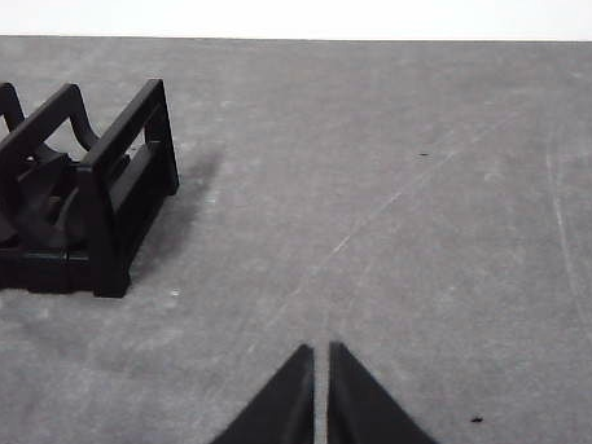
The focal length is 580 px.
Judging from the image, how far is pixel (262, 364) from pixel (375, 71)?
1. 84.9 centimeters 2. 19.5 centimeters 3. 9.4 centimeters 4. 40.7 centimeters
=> 4.
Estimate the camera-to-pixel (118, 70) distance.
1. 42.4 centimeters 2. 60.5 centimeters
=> 2.
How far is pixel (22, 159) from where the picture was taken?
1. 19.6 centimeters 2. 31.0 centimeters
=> 2.
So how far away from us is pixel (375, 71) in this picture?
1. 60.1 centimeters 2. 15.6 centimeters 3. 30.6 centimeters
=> 1.
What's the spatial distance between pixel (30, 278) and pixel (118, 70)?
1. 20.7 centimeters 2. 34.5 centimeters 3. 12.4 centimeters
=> 2.
